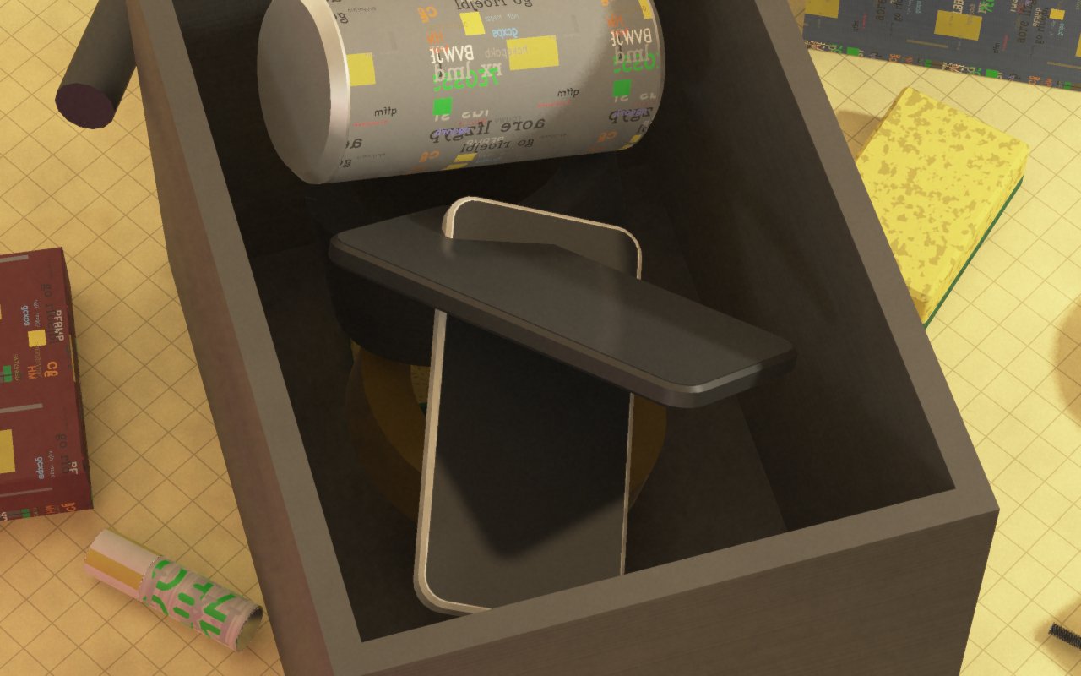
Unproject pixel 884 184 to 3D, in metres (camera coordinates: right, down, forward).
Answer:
(0.131, -0.058, 1.272)

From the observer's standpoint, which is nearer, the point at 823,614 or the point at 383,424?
the point at 823,614

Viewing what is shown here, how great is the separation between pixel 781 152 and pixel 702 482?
0.596ft

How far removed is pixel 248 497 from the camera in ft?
3.749

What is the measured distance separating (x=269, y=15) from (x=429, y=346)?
12.8 centimetres

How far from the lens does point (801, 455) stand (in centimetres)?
116.7

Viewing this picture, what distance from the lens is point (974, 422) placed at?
1246mm

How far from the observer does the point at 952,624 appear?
3.388 ft

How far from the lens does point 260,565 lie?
1172 millimetres

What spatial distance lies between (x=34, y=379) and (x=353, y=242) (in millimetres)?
210

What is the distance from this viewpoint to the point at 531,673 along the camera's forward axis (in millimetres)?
976

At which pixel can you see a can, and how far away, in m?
(454, 82), 1.067 m

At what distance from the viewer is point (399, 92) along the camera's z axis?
105.9 centimetres

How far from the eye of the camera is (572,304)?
3.417ft

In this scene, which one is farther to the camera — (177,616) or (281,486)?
(177,616)

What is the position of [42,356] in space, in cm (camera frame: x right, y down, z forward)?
(-18.3, 0.7, 122.7)

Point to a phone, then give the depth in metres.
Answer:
(569, 310), 1.036 metres

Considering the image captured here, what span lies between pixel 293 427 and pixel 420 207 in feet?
0.741

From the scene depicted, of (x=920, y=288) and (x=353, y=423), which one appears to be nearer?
(x=353, y=423)
